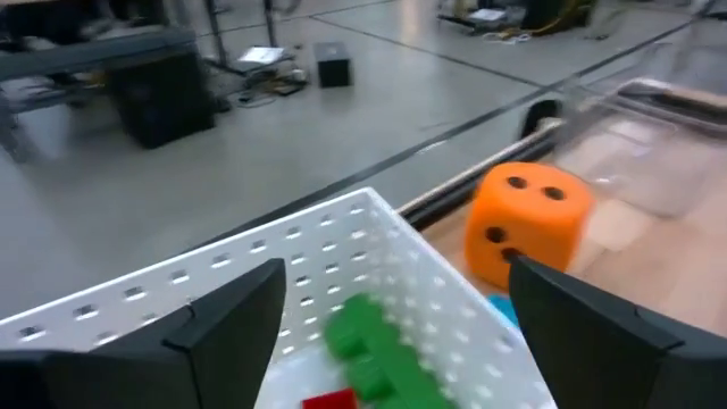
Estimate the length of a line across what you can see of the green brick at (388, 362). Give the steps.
Real span ~ 4.5 cm
Edge pixels: (353, 389), (412, 346)
Apparent span = sqrt((412 - 353)**2 + (389 - 346)**2) = 73 px
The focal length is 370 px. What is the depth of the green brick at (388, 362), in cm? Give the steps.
Distance from the camera = focal length * real span / apparent span = 370 * 4.5 / 73 = 22.8 cm
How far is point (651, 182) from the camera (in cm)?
36.9
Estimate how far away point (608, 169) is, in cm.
39.8
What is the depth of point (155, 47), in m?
2.16
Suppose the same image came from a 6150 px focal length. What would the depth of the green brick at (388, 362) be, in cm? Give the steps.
Distance from the camera = focal length * real span / apparent span = 6150 * 4.5 / 73 = 379.1 cm
